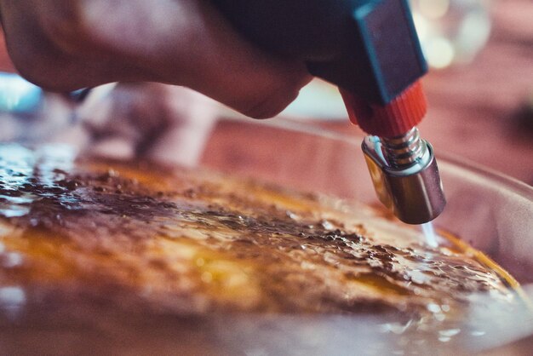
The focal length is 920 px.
Let me know the depth of the red plastic knob. Use centimeters. Just the number.
26.4

Let me know the depth of the metal torch nozzle at pixel x=405, y=175. Use centimeters. Just the number.
28.2

Let me know the depth of point x=62, y=71. Use centimeters. Just the number.
27.7

Let me know the depth of point x=93, y=11. Use centimeters. Just the number.
24.1

